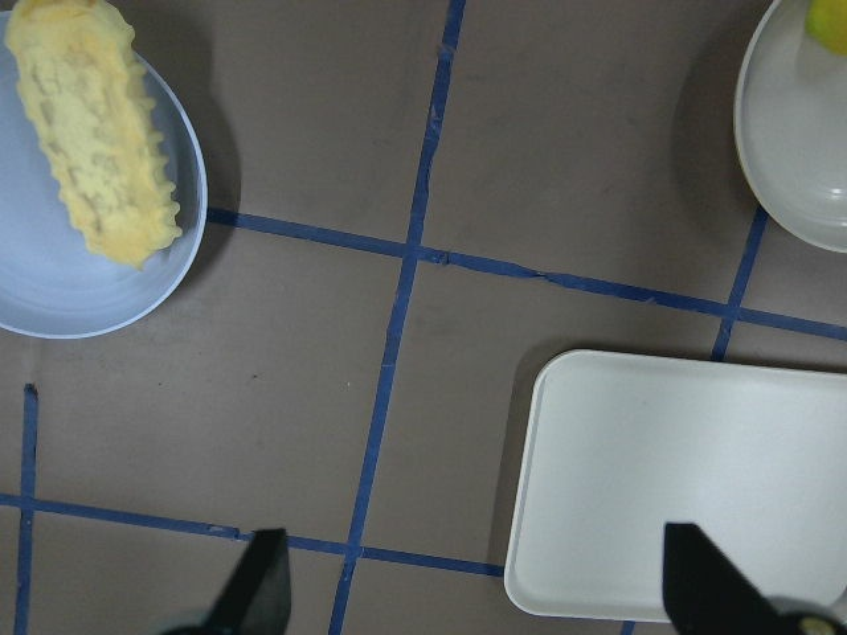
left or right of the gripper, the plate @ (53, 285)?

left

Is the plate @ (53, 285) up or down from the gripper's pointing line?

up

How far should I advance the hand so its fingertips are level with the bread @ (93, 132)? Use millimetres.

~200 millimetres

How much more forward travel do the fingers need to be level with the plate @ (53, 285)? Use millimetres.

~263 millimetres

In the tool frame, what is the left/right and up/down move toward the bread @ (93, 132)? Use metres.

left by 0.199 metres / up by 0.140 metres

